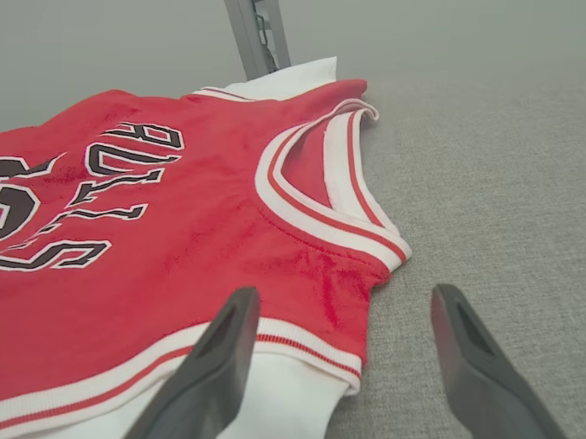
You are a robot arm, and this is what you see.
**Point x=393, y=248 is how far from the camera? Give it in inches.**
7.0 inches

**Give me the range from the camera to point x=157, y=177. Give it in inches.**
10.2 inches

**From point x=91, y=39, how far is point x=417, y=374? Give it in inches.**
26.3 inches

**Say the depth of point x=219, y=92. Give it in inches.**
14.6 inches

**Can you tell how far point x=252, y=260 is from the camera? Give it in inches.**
7.4 inches

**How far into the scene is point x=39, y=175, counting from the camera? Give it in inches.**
10.9 inches

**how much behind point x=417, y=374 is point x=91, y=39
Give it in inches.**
19.4 inches

